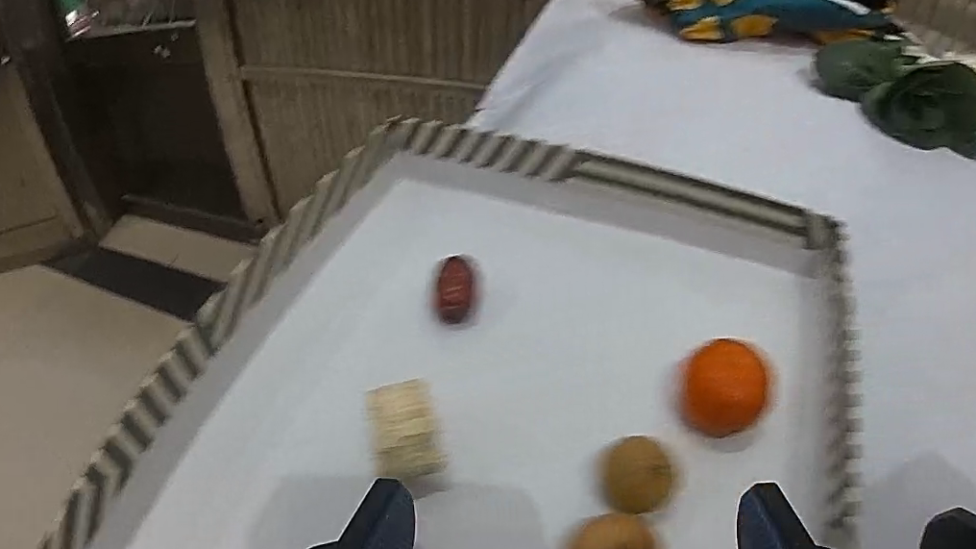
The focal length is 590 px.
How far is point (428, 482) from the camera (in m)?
0.191
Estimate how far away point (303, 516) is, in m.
0.177
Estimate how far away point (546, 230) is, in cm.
27.6
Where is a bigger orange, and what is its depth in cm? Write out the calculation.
Location: (726, 386)
Opposite edges: (725, 338), (725, 437)
Span in the image = 437 − 338 = 99 px
Physical span ≈ 3.4 cm
Distance = focal length × physical span / span in the image = 590 × 3.4 / 99 = 20.3 cm
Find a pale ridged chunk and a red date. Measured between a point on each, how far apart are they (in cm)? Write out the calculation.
Pale ridged chunk: at (406, 422), depth ≈ 17.3 cm
Red date: at (456, 289), depth ≈ 22.9 cm
Offset across the image ≈ 4.6 cm
Depth offset = 22.9 − 17.3 = 5.6 cm
Total distance = √(offset across the image² + depth offset²) = √(4.6² + 5.6²) = 7.2 cm
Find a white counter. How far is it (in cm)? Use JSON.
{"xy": [965, 299], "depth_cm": 27.7}
